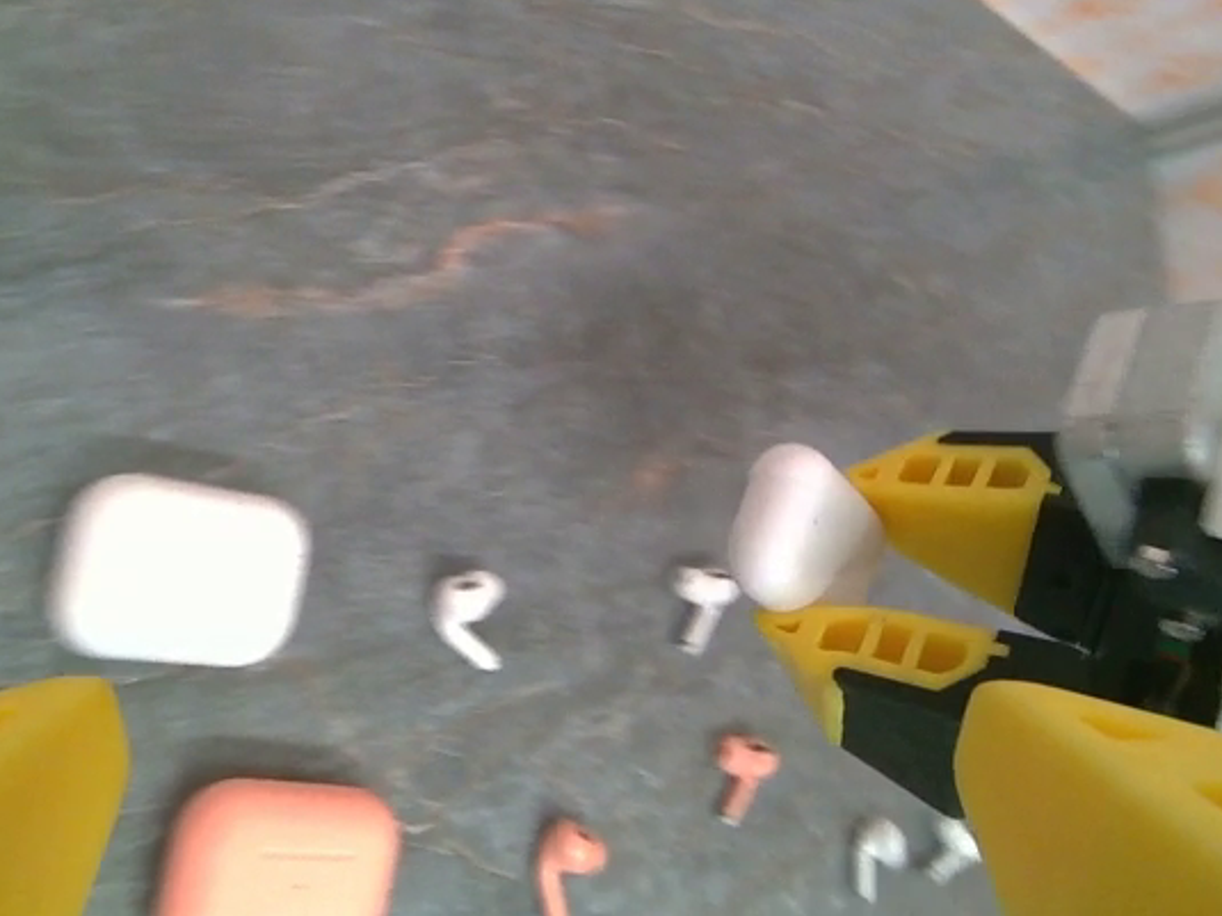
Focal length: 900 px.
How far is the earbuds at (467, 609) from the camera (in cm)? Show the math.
Real size ≈ 2.8 cm
Edges: (464, 657), (470, 568)
Size in the image = √((470 − 464)² + (657 − 568)²) = 89 px
Depth = focal length × real size ÷ size in the image = 900 × 2.8 ÷ 89 = 28.3 cm
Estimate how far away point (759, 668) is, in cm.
36.4
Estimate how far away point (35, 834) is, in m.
0.08
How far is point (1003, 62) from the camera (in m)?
0.59
